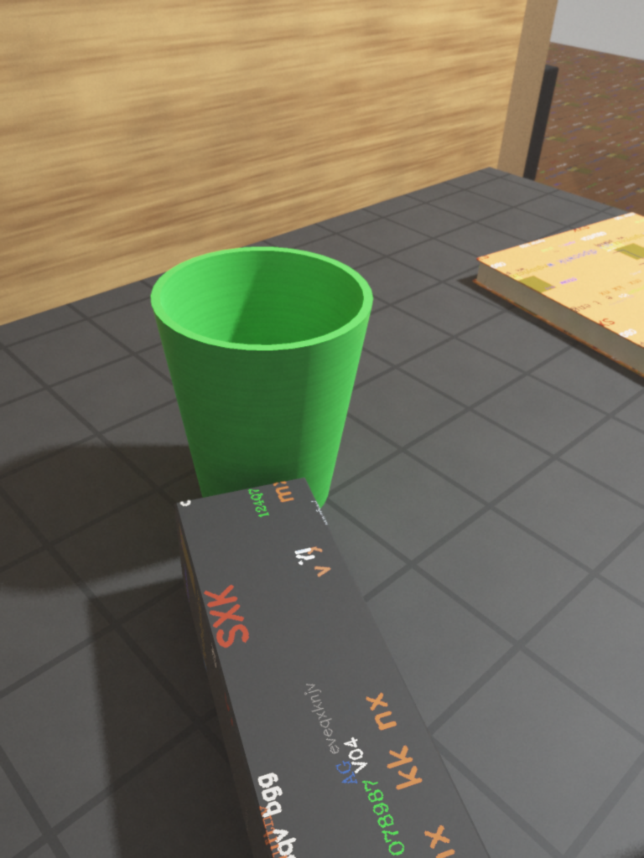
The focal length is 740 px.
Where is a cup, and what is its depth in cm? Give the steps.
Pixel: (262, 388)
Opposite edges: (168, 365), (353, 383)
Span in the image = √((353 - 168)² + (383 - 365)²) = 186 px
Real span ≈ 6.4 cm
Depth = focal length × real span / span in the image = 740 × 6.4 / 186 = 25.5 cm
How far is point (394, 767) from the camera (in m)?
0.18
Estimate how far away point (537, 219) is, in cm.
55.9
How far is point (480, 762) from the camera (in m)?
0.22
